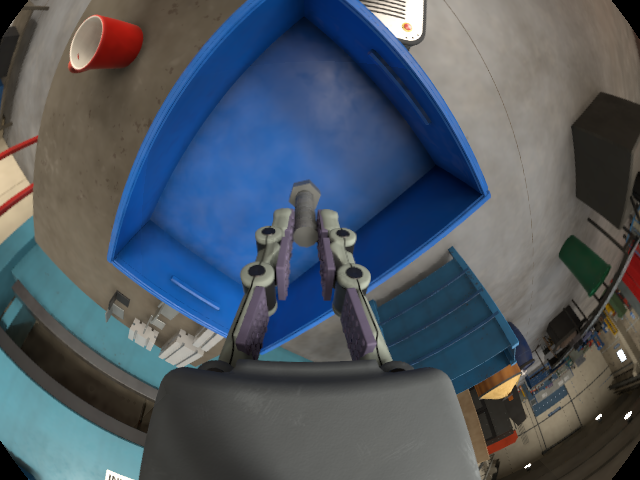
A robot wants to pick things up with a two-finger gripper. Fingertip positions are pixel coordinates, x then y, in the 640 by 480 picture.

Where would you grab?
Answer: [[91, 73], [112, 14]]

